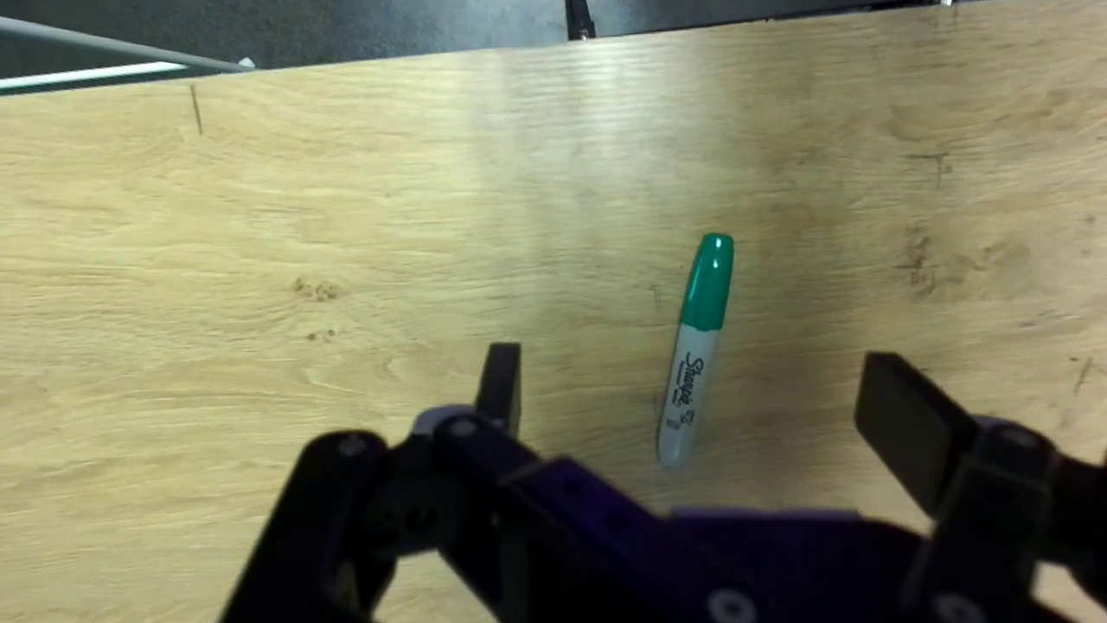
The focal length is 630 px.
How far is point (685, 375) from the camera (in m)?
0.355
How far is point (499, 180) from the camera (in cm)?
34.5
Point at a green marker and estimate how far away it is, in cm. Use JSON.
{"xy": [709, 279], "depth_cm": 33.9}
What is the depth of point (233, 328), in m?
0.373
